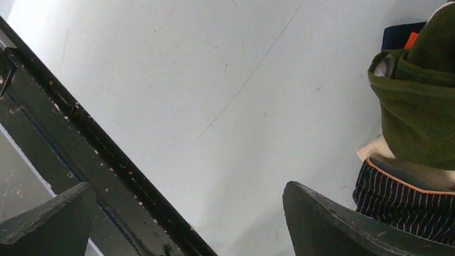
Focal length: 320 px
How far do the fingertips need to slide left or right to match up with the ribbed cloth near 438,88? 19.0 cm right
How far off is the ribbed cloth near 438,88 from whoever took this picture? 24.4 cm
